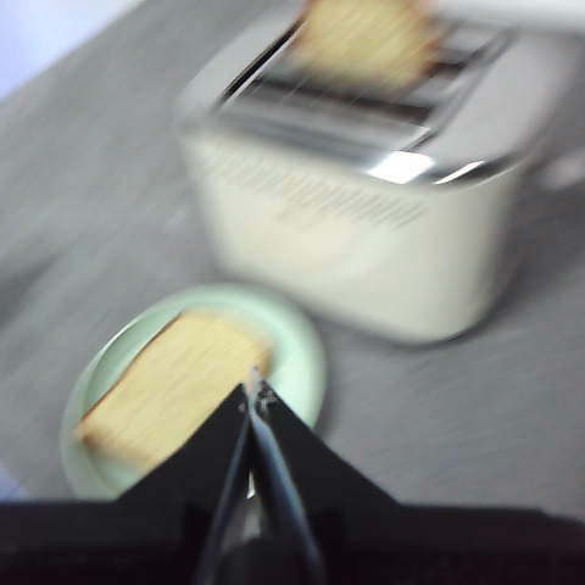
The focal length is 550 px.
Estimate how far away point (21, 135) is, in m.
0.79
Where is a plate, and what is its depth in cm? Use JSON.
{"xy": [296, 377], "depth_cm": 44.7}
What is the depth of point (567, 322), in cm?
44.8
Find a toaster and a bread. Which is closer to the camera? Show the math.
Toaster: at (361, 200), depth ~ 34.6 cm
Bread: at (204, 352), depth ~ 46.7 cm
Comparison: 34.6 < 46.7
Answer: toaster
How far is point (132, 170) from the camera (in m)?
0.69
